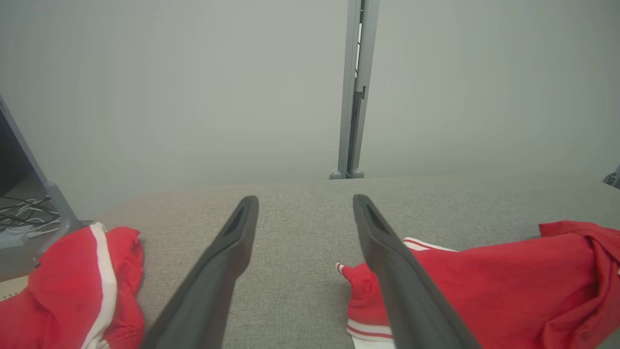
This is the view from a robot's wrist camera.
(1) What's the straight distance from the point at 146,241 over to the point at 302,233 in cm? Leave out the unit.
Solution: 22.6
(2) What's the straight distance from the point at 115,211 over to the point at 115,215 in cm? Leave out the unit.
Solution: 2.3
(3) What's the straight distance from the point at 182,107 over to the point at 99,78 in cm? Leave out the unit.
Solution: 22.4
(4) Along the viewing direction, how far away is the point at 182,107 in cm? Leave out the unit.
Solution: 66.6
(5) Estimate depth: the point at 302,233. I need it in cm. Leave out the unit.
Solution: 33.6
